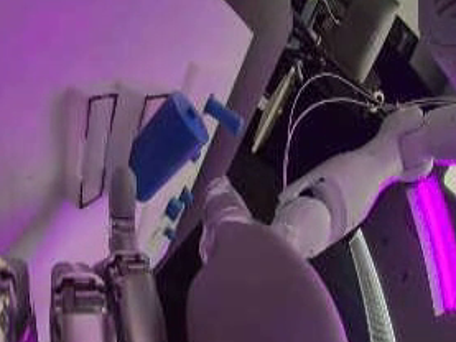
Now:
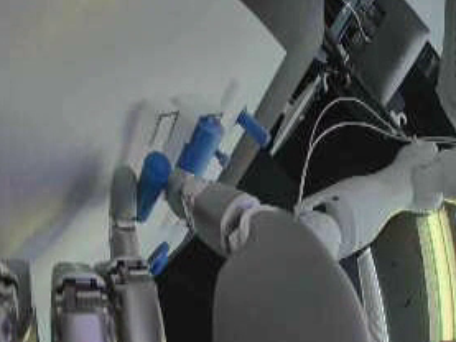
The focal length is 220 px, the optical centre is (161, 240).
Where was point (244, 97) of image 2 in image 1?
[211, 83]
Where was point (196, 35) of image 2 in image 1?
[133, 3]
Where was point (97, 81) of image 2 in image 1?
[3, 66]
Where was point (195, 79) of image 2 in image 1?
[141, 58]
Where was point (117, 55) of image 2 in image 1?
[24, 31]
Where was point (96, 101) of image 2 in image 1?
[6, 91]
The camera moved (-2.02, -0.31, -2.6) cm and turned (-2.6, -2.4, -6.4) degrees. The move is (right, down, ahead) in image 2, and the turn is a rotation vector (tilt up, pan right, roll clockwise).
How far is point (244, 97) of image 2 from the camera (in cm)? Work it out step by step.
Same point in image 1: (211, 83)
Lens distortion: too large to triangulate
Depth by eye: about 22.5 cm
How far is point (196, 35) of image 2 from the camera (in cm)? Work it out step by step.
Same point in image 1: (133, 3)
Lens distortion: too large to triangulate
Depth by eye: about 10.6 cm
